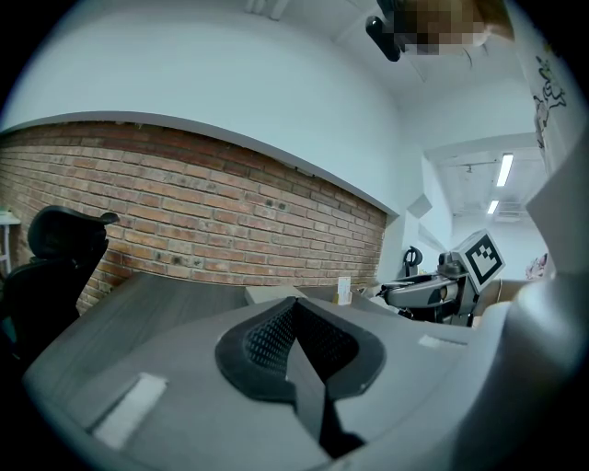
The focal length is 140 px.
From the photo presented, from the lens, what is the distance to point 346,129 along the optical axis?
0.73 metres

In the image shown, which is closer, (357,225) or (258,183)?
(258,183)

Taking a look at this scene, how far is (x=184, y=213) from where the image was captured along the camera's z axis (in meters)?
0.51

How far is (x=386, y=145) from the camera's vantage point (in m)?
0.96

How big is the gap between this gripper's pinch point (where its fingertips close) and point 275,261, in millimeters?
632

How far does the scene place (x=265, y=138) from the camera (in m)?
0.52

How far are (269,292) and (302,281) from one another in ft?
1.02

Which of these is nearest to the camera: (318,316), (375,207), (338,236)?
(318,316)

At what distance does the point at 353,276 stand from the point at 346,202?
0.58 m

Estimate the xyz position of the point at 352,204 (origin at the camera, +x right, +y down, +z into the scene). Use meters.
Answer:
(0.419, -0.203, 0.964)

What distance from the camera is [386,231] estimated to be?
119.5cm

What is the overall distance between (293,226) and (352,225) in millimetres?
489

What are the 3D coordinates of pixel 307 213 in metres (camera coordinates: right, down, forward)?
(0.071, -0.107, 0.794)

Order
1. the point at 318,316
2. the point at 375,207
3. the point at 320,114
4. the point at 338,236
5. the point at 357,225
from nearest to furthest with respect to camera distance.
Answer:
1. the point at 318,316
2. the point at 320,114
3. the point at 338,236
4. the point at 357,225
5. the point at 375,207

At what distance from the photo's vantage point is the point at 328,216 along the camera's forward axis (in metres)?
0.86

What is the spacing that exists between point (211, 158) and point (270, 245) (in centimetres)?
50.9

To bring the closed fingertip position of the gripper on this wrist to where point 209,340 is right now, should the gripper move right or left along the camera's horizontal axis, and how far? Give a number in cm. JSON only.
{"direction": "left", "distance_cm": 4.6}

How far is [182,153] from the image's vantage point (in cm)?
47.8

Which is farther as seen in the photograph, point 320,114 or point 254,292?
point 320,114

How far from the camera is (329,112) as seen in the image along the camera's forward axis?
666 millimetres

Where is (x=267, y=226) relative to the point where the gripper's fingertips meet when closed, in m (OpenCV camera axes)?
(-0.150, -0.082, 0.582)

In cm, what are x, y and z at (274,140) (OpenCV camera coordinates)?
(-9.0, -40.2, 53.8)

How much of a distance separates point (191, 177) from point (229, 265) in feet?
1.45

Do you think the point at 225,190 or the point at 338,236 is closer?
the point at 225,190

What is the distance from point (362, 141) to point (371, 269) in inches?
41.37

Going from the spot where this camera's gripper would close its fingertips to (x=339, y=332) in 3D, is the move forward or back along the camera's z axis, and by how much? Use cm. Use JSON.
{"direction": "back", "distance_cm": 5.1}

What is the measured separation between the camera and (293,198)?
2.446ft
